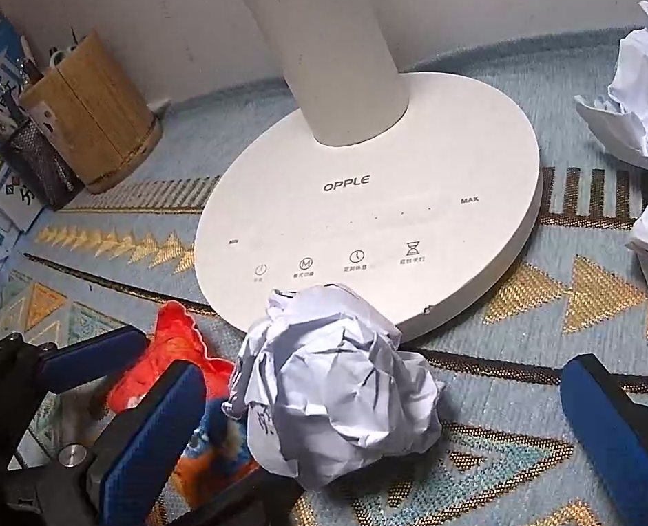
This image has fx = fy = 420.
**Question:** In this image, is the crumpled paper ball seen at (337, 384) over 6 inches away from the camera?
**Answer:** No

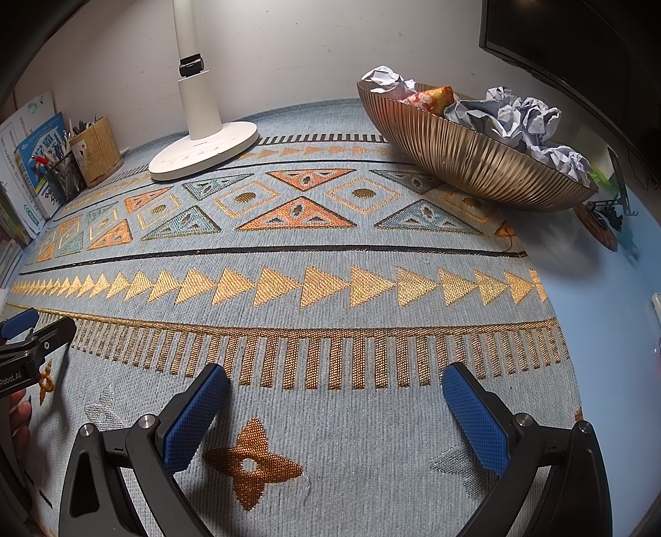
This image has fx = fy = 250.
**Question:** In this image, is the spot at pixel (529, 351) over 3.8 inches away from the camera?
**Answer:** Yes

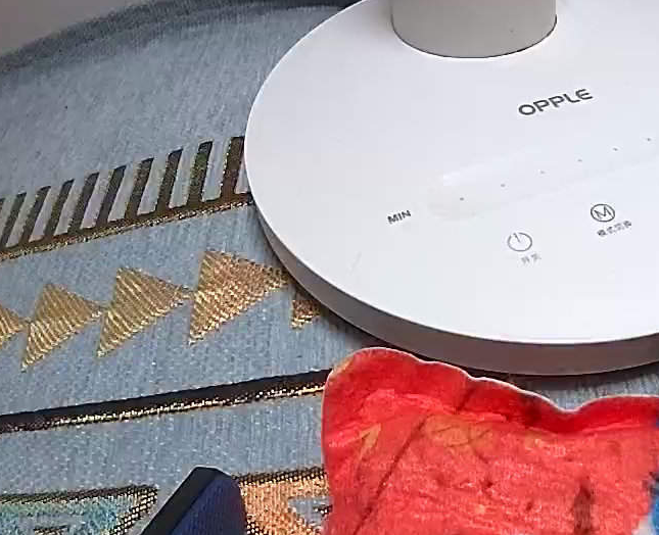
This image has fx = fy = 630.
**Question:** In this image, is the spot at pixel (396, 419) over 6 inches away from the camera?
**Answer:** No

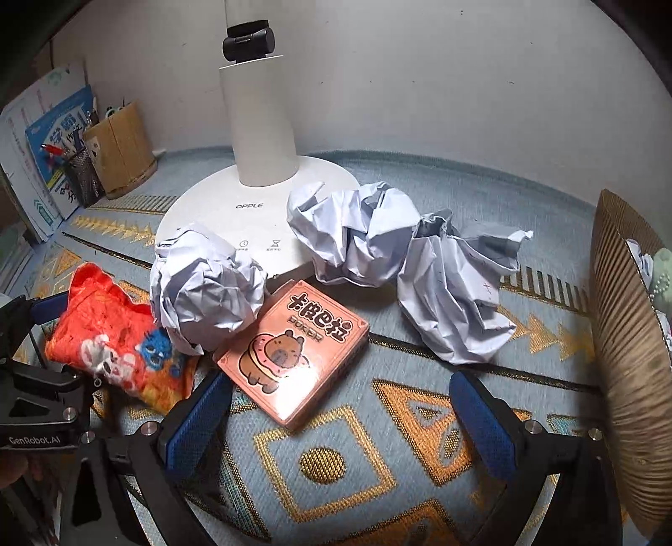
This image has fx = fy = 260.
**Question:** In this image, is the pink capybara card box seen at (294, 353) over 8 inches away from the camera?
**Answer:** No

